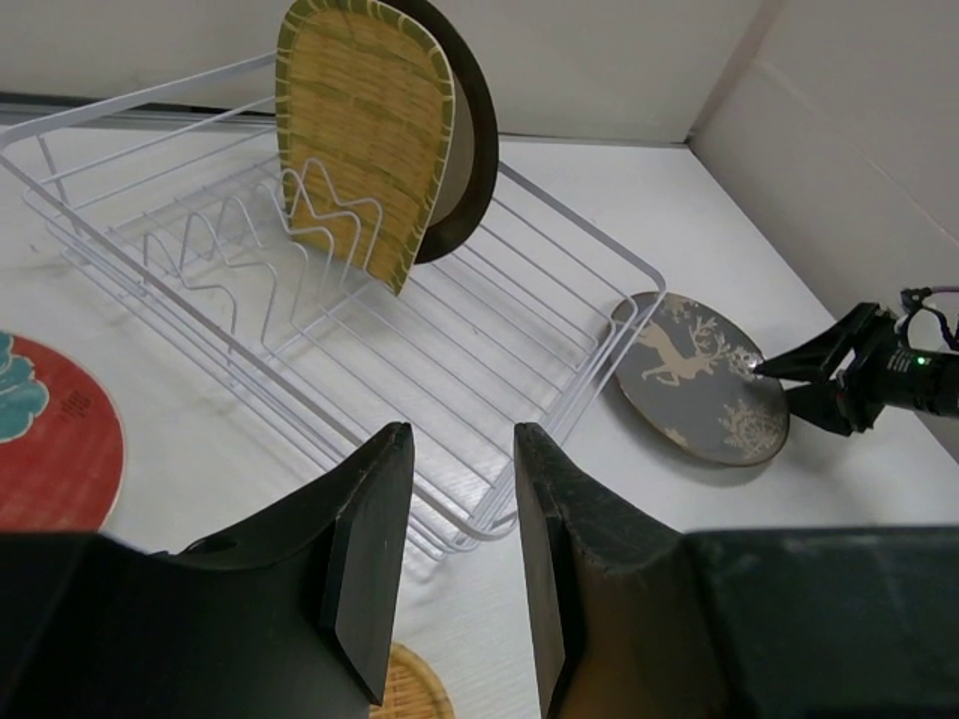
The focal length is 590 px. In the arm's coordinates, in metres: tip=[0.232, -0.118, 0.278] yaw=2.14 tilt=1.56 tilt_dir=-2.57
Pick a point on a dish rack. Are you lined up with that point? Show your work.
Dish rack: at (498, 337)
Spot straight below the gripper: (331, 663)
Error right in the picture ≈ 0.111 m
Error up in the picture ≈ 0.292 m
Picture right, in the arm's axes = (cos(yaw), sin(yaw)) = (cos(2.14), sin(2.14)) = (-0.539, 0.842)
Picture up, in the arm's axes = (-sin(yaw), cos(yaw)) = (-0.842, -0.539)
Move = error right × picture right + error up × picture up = 0.111 × (-0.539, 0.842) + 0.292 × (-0.842, -0.539) = (-0.306, -0.064) m
New position = tip + move = (0.232, -0.118) + (-0.306, -0.064) = (-0.074, -0.182) m
Distance to move = √((-0.306)² + (-0.064)²) = 0.313 m
Lined up (within 0.02 m)? 0.313 ≥ 0.02, so no
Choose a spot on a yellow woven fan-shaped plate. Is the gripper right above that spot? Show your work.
Yellow woven fan-shaped plate: at (364, 78)
Spot straight below the gripper: (331, 663)
Error right in the picture ≈ -0.055 m (as if seen from straight overhead; perspective puts the point's pixel right of the landing spot)
Error up in the picture ≈ 0.367 m
Picture right, in the arm's axes = (cos(yaw), sin(yaw)) = (cos(2.14), sin(2.14)) = (-0.539, 0.842)
Picture up, in the arm's axes = (-sin(yaw), cos(yaw)) = (-0.842, -0.539)
Move = error right × picture right + error up × picture up = -0.055 × (-0.539, 0.842) + 0.367 × (-0.842, -0.539) = (-0.279, -0.244) m
New position = tip + move = (0.232, -0.118) + (-0.279, -0.244) = (-0.047, -0.362) m
Distance to move = √((-0.279)² + (-0.244)²) = 0.371 m
Lined up (within 0.02 m)? 0.371 ≥ 0.02, so no
